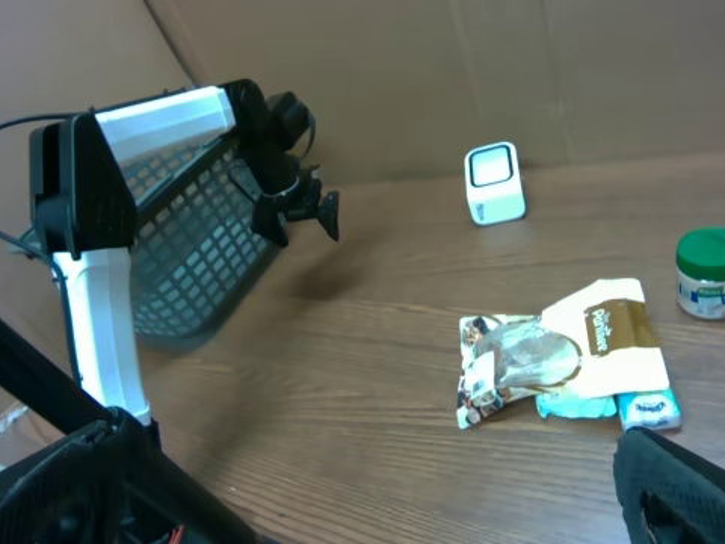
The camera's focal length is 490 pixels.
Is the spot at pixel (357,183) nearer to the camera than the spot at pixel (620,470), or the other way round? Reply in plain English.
Should be the spot at pixel (620,470).
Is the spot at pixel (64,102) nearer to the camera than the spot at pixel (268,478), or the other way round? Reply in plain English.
Should be the spot at pixel (268,478).
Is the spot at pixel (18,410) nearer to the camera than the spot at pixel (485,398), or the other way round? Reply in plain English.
Should be the spot at pixel (485,398).
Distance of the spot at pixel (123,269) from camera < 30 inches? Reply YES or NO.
YES
